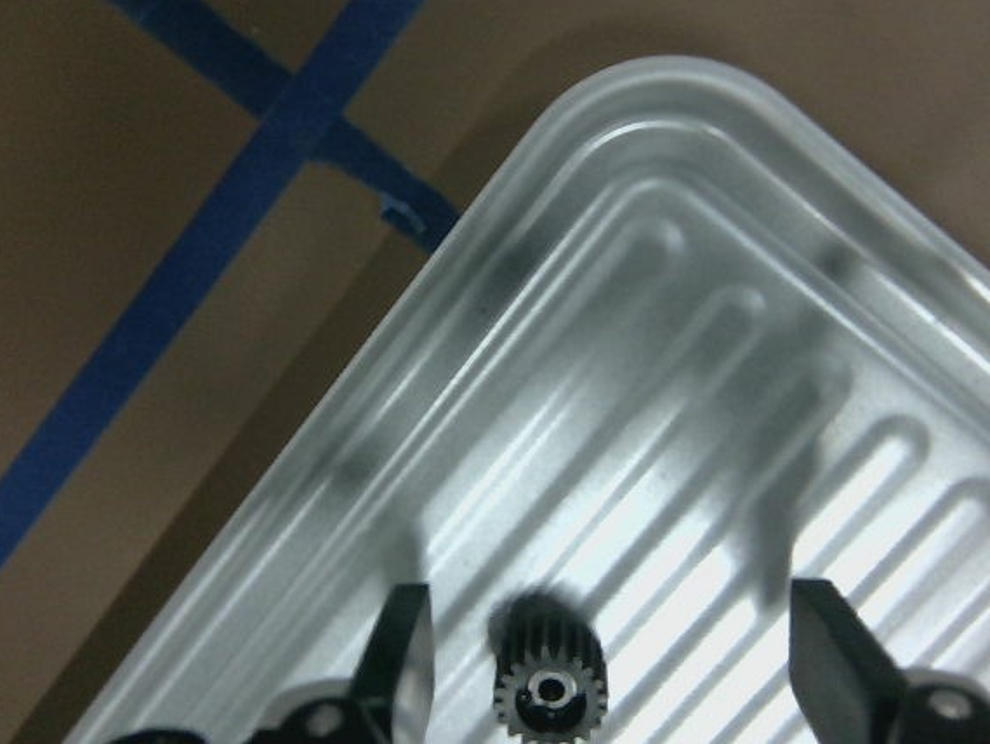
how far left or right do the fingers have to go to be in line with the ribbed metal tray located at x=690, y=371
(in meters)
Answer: Right 0.014 meters
